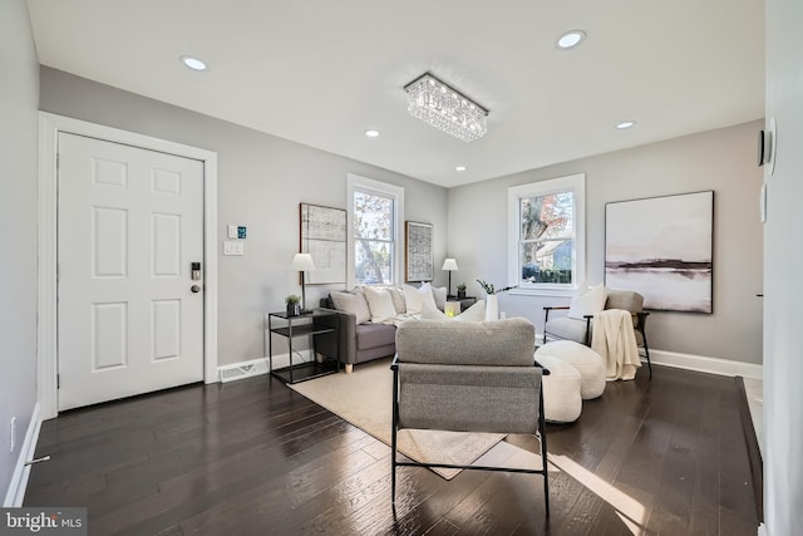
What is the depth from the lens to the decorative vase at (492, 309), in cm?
248.7
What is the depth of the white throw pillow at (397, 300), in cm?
454.3
